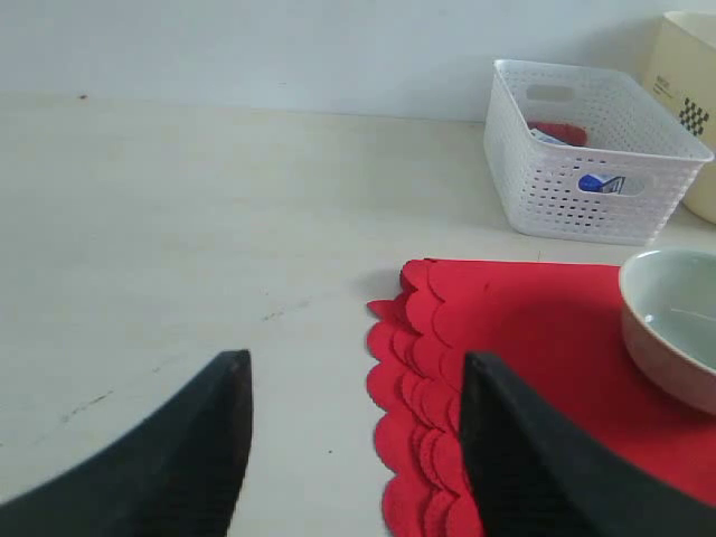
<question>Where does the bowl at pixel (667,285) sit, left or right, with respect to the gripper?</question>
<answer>right</answer>
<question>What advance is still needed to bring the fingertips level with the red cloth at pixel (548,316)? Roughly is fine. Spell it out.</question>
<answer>twenty-five centimetres</answer>
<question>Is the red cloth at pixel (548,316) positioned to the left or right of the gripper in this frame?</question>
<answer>right</answer>
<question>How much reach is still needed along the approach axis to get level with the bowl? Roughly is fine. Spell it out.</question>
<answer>twenty-five centimetres</answer>
